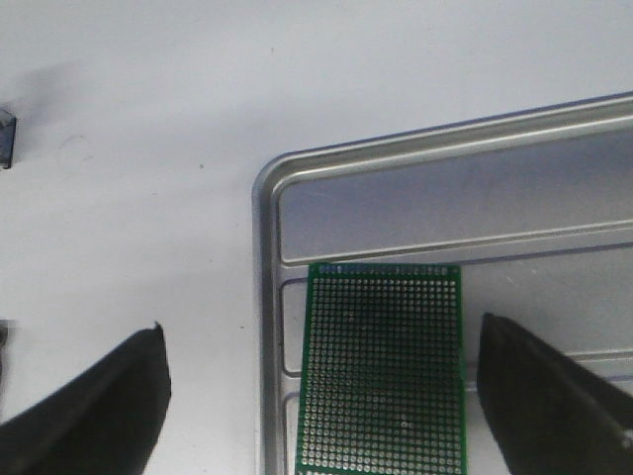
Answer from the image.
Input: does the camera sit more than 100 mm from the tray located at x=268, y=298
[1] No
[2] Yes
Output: 2
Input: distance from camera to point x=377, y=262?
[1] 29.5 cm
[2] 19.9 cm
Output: 2
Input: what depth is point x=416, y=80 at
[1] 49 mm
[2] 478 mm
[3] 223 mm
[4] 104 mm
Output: 3
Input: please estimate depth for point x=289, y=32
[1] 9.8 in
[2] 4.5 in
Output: 1
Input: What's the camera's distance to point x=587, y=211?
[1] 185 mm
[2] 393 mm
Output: 1
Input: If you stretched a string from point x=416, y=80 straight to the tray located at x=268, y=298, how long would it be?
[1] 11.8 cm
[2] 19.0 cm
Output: 1
